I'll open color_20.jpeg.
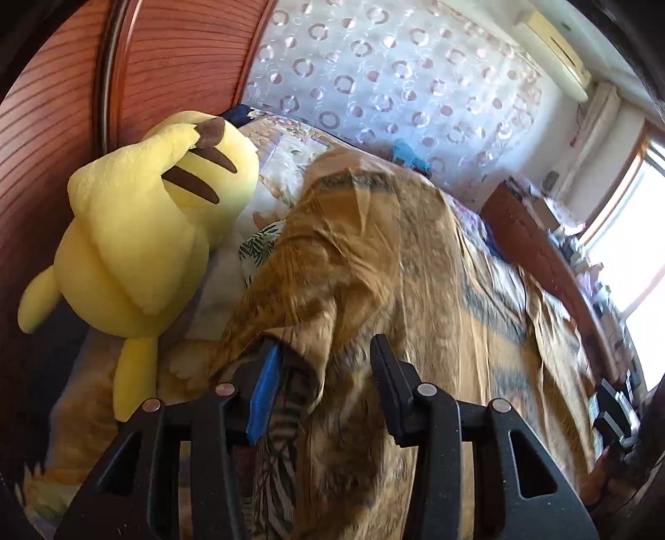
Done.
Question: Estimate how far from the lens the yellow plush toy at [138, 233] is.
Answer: 19.7 cm

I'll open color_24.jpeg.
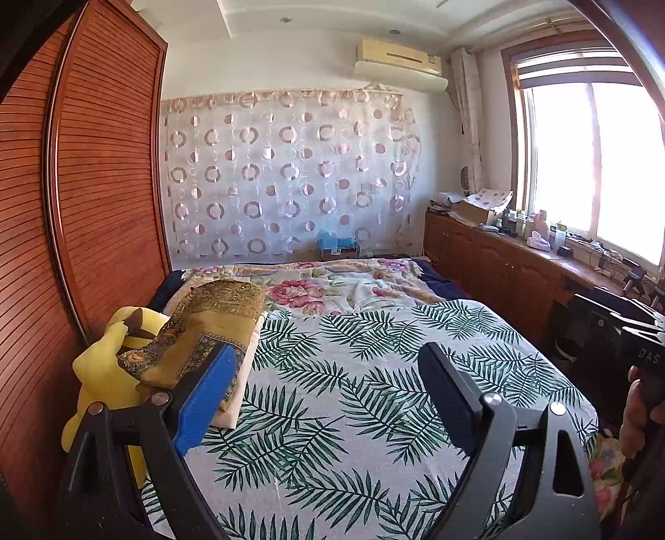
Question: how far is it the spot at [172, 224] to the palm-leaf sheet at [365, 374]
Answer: 216.5 cm

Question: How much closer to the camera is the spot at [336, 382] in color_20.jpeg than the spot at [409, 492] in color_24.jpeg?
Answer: 7.2 cm

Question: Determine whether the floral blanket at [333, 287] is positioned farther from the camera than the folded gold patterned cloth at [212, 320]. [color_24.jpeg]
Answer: yep

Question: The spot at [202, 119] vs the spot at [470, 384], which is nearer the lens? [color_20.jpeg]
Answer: the spot at [470, 384]

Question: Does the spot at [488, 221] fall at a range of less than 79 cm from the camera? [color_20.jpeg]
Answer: nope

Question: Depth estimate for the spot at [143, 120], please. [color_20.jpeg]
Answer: 37.8 cm

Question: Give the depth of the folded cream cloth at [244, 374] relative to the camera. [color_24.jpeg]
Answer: 34.9 cm

